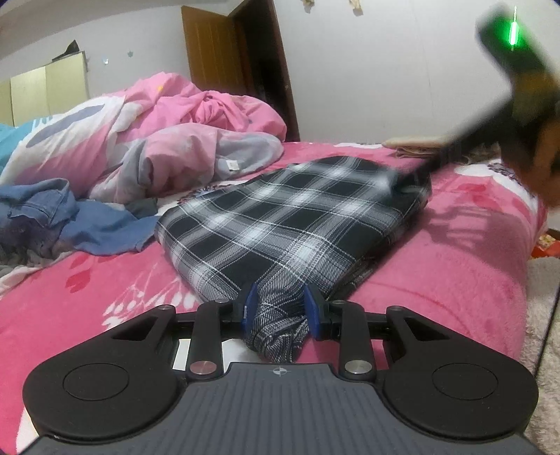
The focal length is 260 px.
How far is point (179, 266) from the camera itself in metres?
0.22

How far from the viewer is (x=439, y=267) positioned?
166 millimetres

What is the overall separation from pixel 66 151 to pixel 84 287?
15.62 inches

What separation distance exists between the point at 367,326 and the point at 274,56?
100.03 inches

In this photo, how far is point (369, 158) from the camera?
0.58 metres

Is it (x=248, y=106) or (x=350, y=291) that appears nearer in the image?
(x=350, y=291)

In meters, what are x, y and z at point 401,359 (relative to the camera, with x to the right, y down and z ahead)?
(0.033, 0.035, 0.061)

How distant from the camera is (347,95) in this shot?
1534mm

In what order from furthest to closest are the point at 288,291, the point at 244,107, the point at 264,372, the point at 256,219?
the point at 244,107, the point at 256,219, the point at 288,291, the point at 264,372

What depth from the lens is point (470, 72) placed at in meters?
0.86

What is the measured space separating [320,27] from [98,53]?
6.302ft

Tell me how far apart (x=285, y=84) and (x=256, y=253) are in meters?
2.13

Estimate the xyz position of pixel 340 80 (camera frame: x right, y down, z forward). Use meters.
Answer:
(0.383, -1.005, 1.521)

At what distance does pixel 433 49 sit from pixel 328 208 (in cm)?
139.5

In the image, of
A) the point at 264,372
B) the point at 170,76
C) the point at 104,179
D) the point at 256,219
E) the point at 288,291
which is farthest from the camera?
the point at 170,76

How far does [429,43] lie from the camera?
3.133 ft

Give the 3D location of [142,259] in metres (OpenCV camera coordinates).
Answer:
(-0.175, 0.035, 0.298)

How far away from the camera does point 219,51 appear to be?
2002 millimetres

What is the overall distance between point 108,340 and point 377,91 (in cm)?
168.2

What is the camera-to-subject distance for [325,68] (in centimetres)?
156.5

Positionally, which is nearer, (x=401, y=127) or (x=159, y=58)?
(x=401, y=127)

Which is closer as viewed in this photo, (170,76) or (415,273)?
(415,273)

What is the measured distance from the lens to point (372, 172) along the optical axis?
265 millimetres
